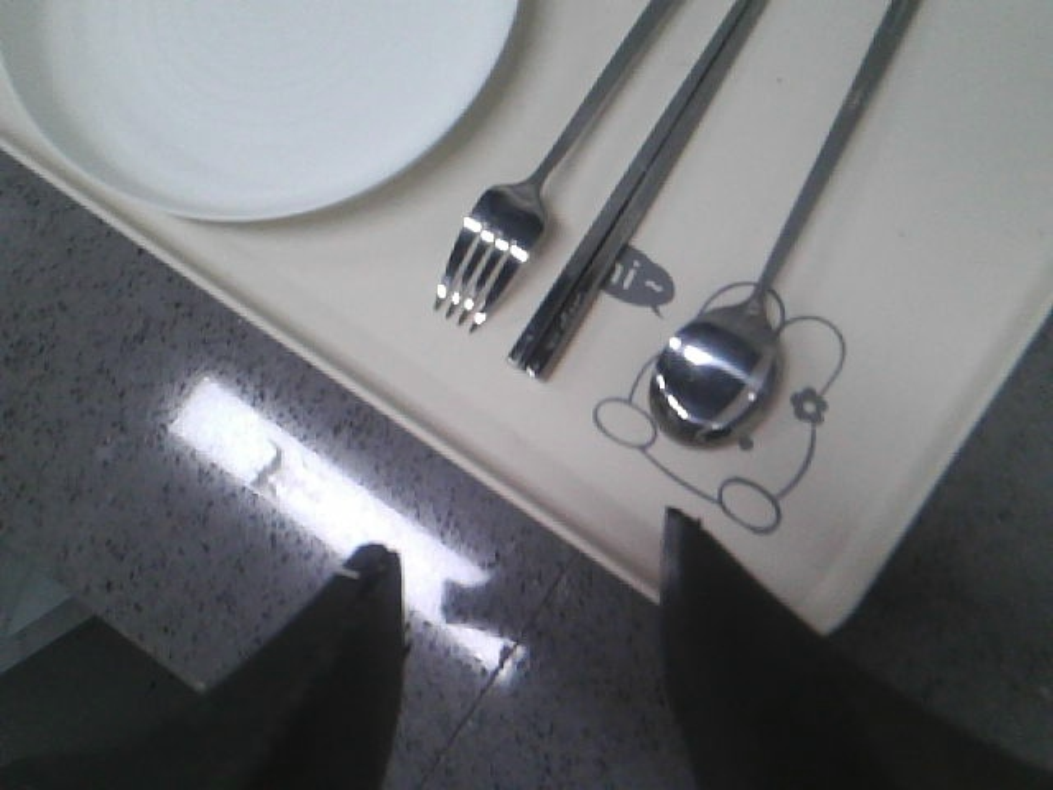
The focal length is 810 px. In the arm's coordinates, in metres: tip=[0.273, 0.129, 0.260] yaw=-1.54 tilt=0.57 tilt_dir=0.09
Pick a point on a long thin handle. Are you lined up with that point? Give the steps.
Long thin handle: at (612, 81)
Going straight down, the gripper lands at: (559, 572)
Offset right in the image ≈ 0.023 m
Offset up in the image ≈ 0.162 m
Image right, in the arm's axes = (cos(yaw), sin(yaw)) = (cos(-1.54), sin(-1.54)) = (0.031, -1.000)
Image up, in the arm's axes = (-sin(yaw), cos(yaw)) = (1.000, 0.031)
Move = offset right × image right + offset up × image up = 0.023 × (0.031, -1.000) + 0.162 × (1.000, 0.031) = (0.163, -0.018) m
New position = tip + move = (0.273, 0.129) + (0.163, -0.018) = (0.436, 0.111) m
Length of the move = √(0.163² + (-0.018)²) = 0.164 m
Lined up (within 0.02 m)? 0.164 ≥ 0.02, so no
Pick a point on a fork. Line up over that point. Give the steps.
Fork: at (499, 237)
Going straight down, the gripper lands at: (559, 572)
Offset right in the image ≈ -0.016 m
Offset up in the image ≈ 0.105 m
Image right, in the arm's axes = (cos(yaw), sin(yaw)) = (cos(-1.54), sin(-1.54)) = (0.031, -1.000)
Image up, in the arm's axes = (-sin(yaw), cos(yaw)) = (1.000, 0.031)
Move = offset right × image right + offset up × image up = -0.016 × (0.031, -1.000) + 0.105 × (1.000, 0.031) = (0.105, 0.019) m
New position = tip + move = (0.273, 0.129) + (0.105, 0.019) = (0.378, 0.148) m
Length of the move = √(0.105² + 0.019²) = 0.107 m
Lined up before the move (within 0.02 m)? 0.107 ≥ 0.02, so no
